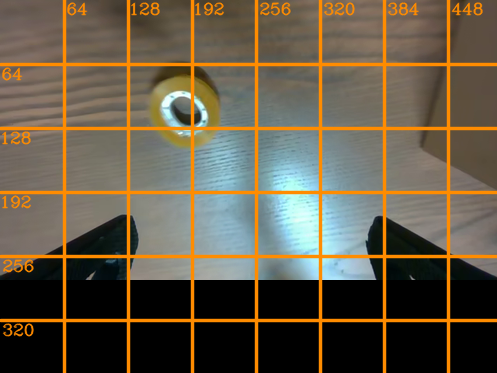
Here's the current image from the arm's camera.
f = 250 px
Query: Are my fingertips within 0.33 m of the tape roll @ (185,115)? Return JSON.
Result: {"result": true}
